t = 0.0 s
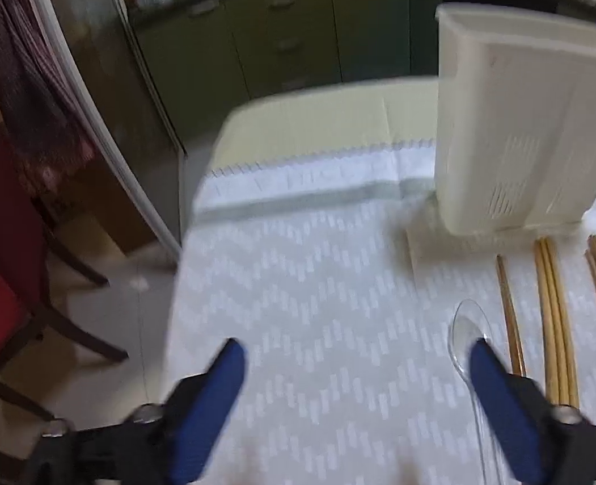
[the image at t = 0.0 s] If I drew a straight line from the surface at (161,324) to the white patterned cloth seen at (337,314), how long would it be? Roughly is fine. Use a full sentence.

The distance from the surface at (161,324) to the white patterned cloth seen at (337,314) is 107 cm.

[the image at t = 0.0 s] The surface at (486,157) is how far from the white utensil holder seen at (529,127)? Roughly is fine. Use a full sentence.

A straight line from the white utensil holder seen at (529,127) to the surface at (486,157) would be 3 cm long.

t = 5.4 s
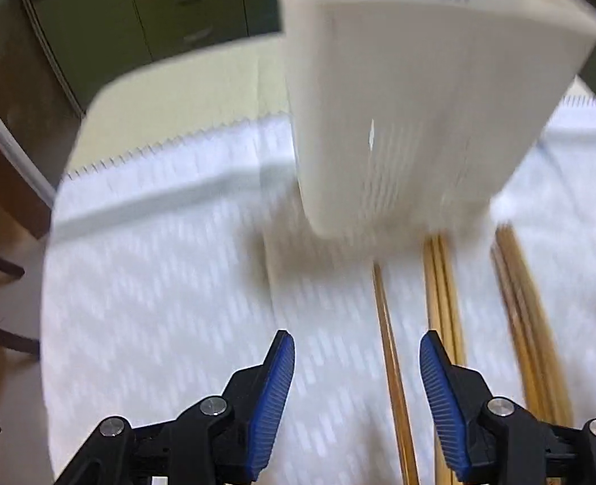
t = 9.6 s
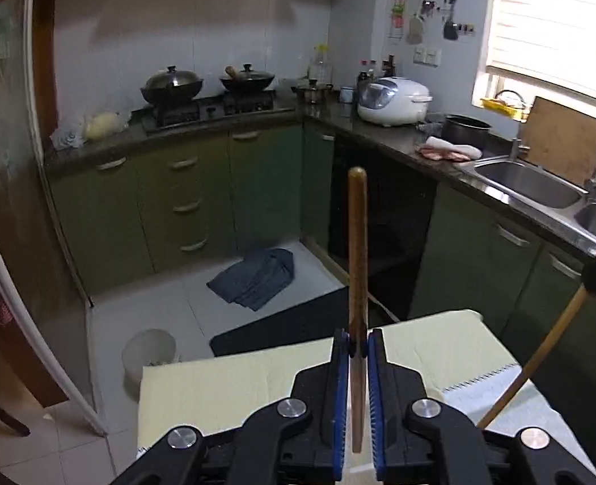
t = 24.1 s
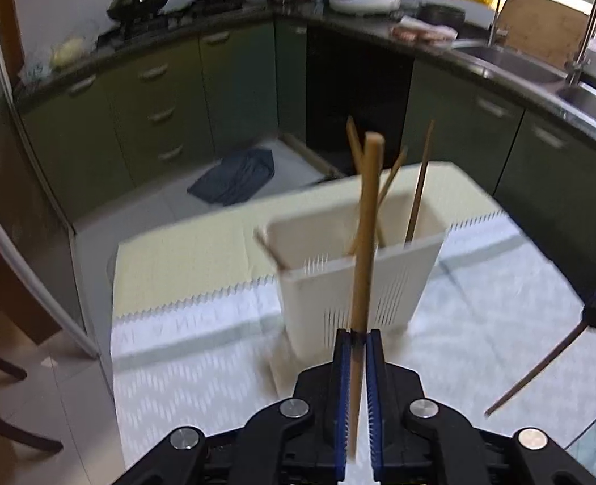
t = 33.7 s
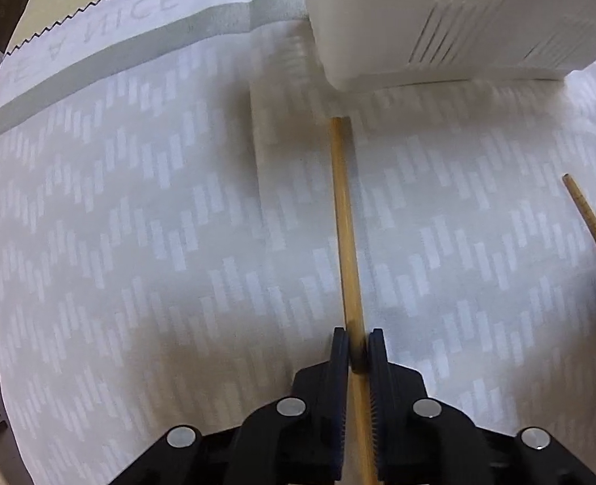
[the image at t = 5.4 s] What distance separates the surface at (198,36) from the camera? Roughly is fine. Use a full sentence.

The range from the camera to the surface at (198,36) is 139 cm.

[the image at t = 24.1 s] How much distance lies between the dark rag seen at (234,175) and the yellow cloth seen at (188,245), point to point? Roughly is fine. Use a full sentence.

Measured point to point, the dark rag seen at (234,175) and the yellow cloth seen at (188,245) are 139 cm apart.

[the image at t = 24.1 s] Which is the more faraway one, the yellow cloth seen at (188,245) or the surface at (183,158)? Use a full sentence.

Of the yellow cloth seen at (188,245) and the surface at (183,158), the more remote from the camera is the surface at (183,158).

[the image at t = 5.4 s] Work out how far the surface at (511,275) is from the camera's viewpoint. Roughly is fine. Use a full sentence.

The surface at (511,275) appears at a camera distance of 20 cm.

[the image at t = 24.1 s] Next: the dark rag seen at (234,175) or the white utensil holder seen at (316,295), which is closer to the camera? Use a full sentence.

When the dark rag seen at (234,175) and the white utensil holder seen at (316,295) are compared by distance to the camera, the closer is the white utensil holder.

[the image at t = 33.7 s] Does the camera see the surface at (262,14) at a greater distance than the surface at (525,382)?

yep

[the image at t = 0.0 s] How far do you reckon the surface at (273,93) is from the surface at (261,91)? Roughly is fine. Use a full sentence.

The direct distance between the surface at (273,93) and the surface at (261,91) works out to 6 cm.

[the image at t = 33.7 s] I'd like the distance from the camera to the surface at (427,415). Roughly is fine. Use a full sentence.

The surface at (427,415) has a depth from the camera of 7 cm.

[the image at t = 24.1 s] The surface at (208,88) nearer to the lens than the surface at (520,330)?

nope

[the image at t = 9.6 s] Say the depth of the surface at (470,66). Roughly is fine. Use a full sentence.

The distance from the camera to the surface at (470,66) is 135 cm.

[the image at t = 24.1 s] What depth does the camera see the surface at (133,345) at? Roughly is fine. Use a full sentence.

From the lens, the surface at (133,345) is about 38 cm away.

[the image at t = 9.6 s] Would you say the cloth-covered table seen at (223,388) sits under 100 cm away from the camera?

yep

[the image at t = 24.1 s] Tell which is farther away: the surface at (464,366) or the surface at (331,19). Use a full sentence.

Looking at the surface at (464,366) and the surface at (331,19), the one further back is the surface at (331,19).

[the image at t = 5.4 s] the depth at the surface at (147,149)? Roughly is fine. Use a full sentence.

Judging by eye, the surface at (147,149) is 28 cm from the camera.

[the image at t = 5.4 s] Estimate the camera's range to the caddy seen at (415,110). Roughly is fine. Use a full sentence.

The z-distance from the camera to the caddy seen at (415,110) is 13 cm.

